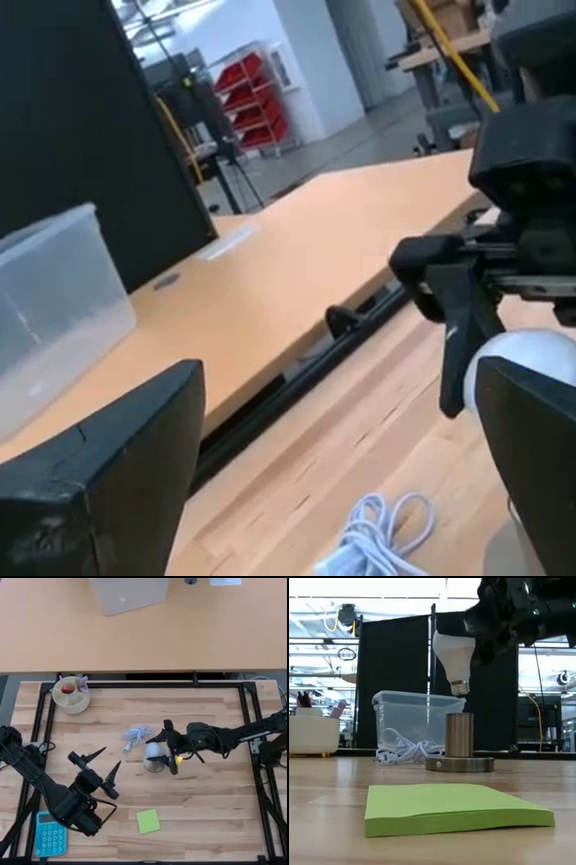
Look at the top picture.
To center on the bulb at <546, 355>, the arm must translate right.
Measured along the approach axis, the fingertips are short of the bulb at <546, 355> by 104 mm.
